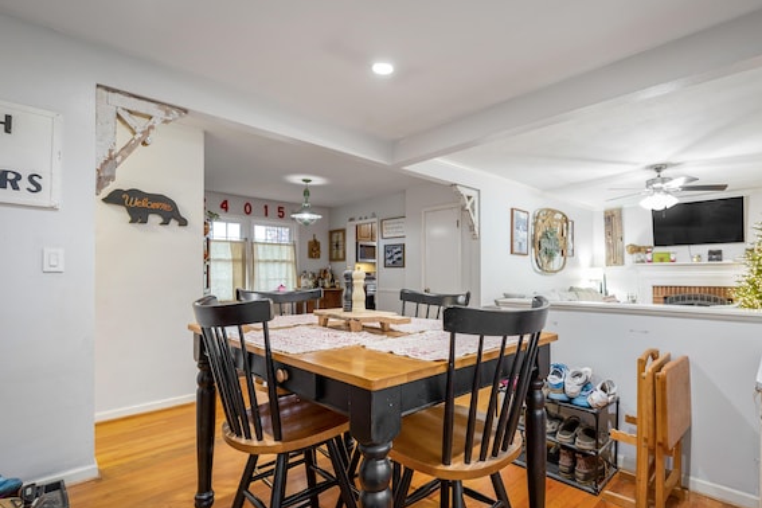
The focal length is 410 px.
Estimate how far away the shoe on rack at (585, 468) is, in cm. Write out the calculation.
Edges: (585, 454), (585, 483)
Physical size ≈ 15.4 cm
Apparent size = 483 - 454 = 29 px
Distance = focal length × physical size / apparent size = 410 × 15.4 / 29 = 217.7 cm
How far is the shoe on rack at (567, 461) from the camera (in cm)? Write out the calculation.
Edges: (568, 449), (565, 478)
Physical size ≈ 16.1 cm
Apparent size = √((568 - 565)² + (478 - 449)²) = 29 px
Distance = focal length × physical size / apparent size = 410 × 16.1 / 29 = 227.6 cm
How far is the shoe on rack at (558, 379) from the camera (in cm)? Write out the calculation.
Edges: (558, 362), (557, 400)
Physical size ≈ 21.9 cm
Apparent size = √((558 - 557)² + (400 - 362)²) = 38 px
Distance = focal length × physical size / apparent size = 410 × 21.9 / 38 = 236.3 cm
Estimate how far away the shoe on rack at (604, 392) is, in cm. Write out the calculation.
Edges: (588, 403), (616, 386)
Physical size ≈ 18.4 cm
Apparent size = √((616 - 588)² + (403 - 386)²) = 33 px
Distance = focal length × physical size / apparent size = 410 × 18.4 / 33 = 228.6 cm
